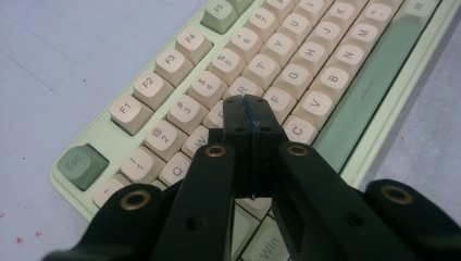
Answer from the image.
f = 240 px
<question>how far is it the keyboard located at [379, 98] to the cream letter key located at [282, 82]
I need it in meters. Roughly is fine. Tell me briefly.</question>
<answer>About 0.05 m apart.</answer>
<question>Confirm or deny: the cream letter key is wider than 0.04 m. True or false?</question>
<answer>False</answer>
